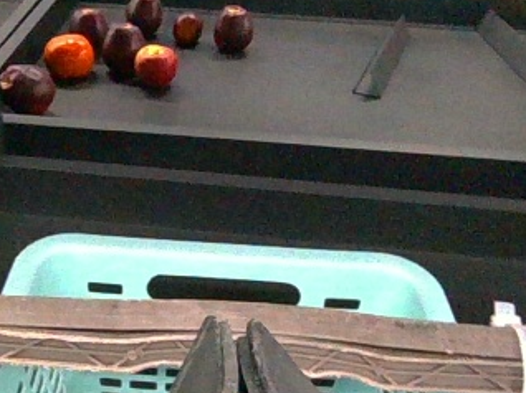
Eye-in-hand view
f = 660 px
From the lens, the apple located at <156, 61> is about 113.6 cm away.
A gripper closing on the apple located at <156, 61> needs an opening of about 7.4 cm.
